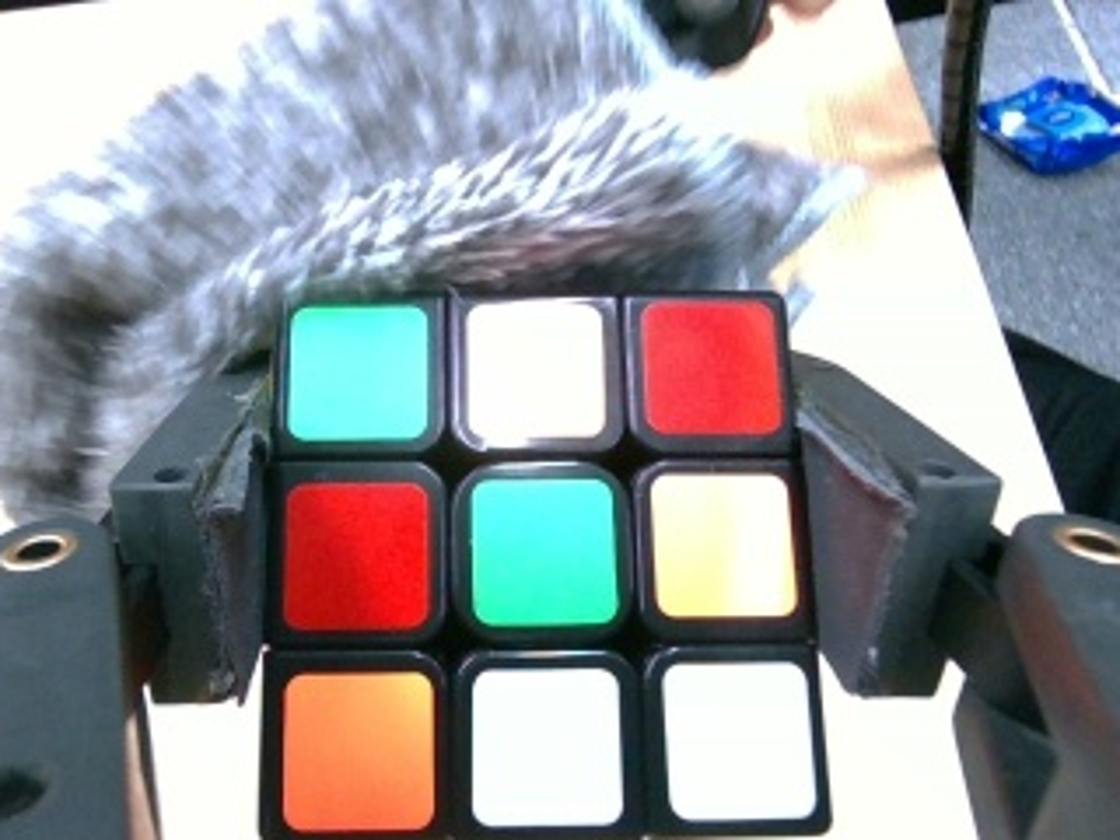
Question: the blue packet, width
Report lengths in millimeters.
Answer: 186 mm

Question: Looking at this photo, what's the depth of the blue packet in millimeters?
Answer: 1181 mm

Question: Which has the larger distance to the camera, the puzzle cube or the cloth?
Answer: the cloth

